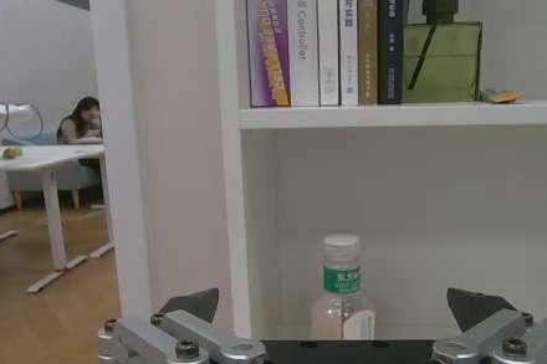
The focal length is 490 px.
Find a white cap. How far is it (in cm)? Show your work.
Location: (341, 247)
Edges: (323, 248), (359, 248)
Size in the image = 359 - 323 = 36 px
Physical size: about 3.9 cm
Depth = focal length * physical size / size in the image = 490 * 3.9 / 36 = 53.1 cm
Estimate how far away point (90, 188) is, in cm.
506.5
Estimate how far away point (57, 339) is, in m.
2.263
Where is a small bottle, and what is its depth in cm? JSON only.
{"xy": [344, 316], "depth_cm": 51.8}
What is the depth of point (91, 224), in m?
4.217
